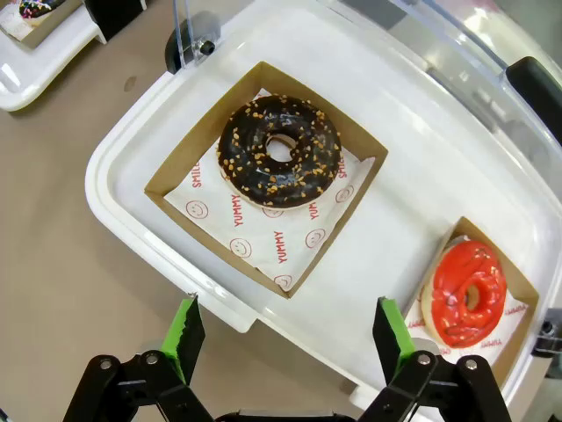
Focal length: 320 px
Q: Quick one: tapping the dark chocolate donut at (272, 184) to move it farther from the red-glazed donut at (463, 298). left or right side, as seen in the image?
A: right
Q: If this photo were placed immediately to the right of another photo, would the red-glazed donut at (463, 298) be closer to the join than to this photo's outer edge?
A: no
